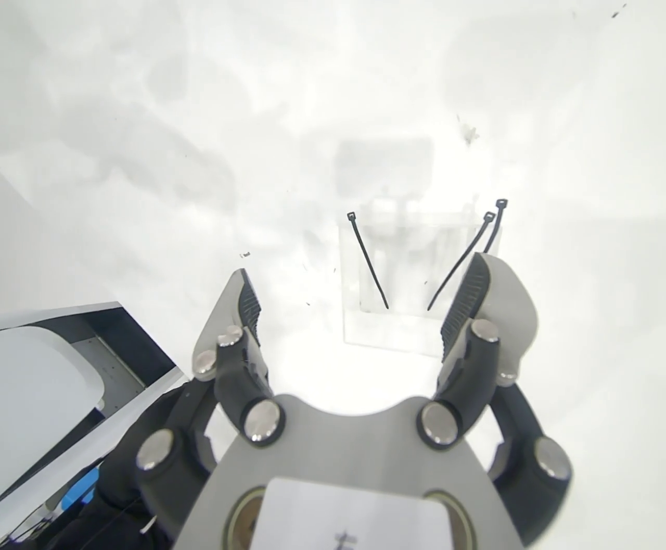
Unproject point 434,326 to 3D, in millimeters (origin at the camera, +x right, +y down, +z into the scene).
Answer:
(69, 58, 195)

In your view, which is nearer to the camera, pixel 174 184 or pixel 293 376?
pixel 174 184

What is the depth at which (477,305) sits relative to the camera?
3.36 inches

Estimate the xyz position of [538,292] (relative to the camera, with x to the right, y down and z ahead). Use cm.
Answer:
(13.4, 2.5, 16.7)

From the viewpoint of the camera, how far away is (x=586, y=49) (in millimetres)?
124

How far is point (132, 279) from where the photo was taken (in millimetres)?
270

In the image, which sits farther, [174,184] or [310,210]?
[174,184]

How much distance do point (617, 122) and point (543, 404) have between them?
207mm

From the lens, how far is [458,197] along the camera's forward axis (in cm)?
16.2

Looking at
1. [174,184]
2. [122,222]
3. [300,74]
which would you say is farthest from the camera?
[122,222]

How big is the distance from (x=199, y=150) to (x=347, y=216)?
0.14 meters

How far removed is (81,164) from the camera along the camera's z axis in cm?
23.5

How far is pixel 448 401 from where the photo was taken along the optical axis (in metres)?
0.06

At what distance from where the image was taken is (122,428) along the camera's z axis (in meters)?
0.36

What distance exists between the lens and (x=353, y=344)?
22.2 centimetres

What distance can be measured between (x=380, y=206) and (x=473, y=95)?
0.289ft

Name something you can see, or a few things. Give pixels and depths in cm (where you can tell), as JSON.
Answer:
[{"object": "clear holder", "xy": [391, 328]}, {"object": "white label", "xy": [345, 521], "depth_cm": 4.6}]

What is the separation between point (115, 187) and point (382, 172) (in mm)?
269
